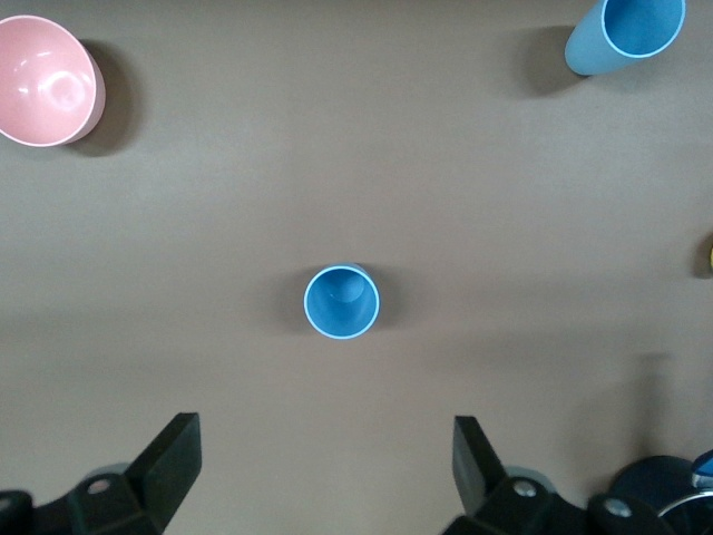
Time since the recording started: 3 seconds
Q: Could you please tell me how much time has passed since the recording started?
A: 3 seconds
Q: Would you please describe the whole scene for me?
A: A plain greyish-beige surface is seen from above, with a pink bowl at the upper left, a blue cup near the middle and another blue cup at the upper right. Dark gripper parts reach in from the bottom, and a dark object with a blue part sits at the lower right corner. A small bit of something yellow just shows at the right edge.
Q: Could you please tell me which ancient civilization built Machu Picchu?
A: Machu Picchu was built by the Inca civilization.
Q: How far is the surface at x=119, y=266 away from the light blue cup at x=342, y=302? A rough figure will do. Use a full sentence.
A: distance from the surface at x=119, y=266 to the light blue cup at x=342, y=302 is roughly 29 cm
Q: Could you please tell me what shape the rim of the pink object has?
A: Round
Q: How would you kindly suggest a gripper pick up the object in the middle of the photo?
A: Gently, by its rim or sides
